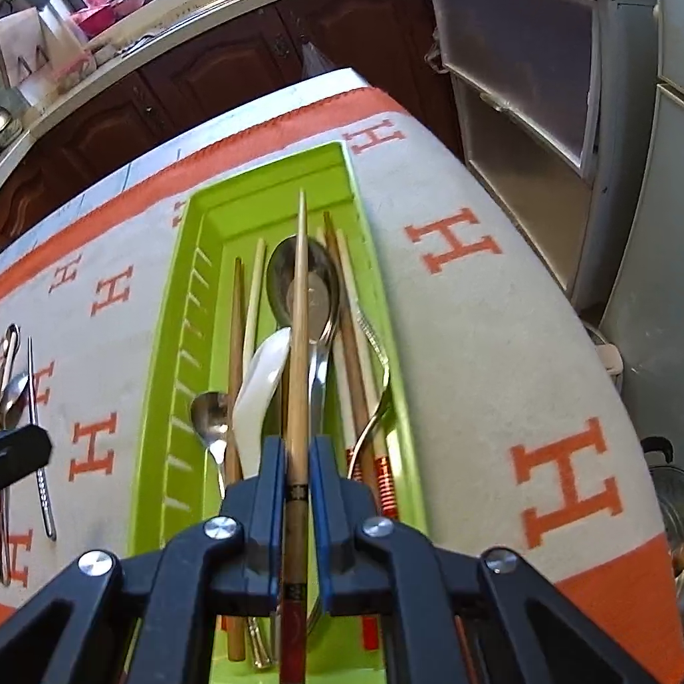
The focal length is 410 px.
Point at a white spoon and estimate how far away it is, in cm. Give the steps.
Pixel: (268, 361)
Edge pixels: (240, 460), (273, 333)
Apparent span = sqrt((273 - 240)^2 + (460 - 333)^2) = 131 px
Actual span ≈ 6.2 cm
Depth = focal length * actual span / apparent span = 410 * 6.2 / 131 = 19.4 cm
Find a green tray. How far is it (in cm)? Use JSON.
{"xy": [225, 218], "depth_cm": 28.4}
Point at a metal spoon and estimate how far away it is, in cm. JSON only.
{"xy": [324, 281], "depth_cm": 21.0}
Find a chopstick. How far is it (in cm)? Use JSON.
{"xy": [294, 542], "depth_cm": 10.4}
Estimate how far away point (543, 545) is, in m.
0.12
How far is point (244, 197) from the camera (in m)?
0.27
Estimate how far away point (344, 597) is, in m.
0.07
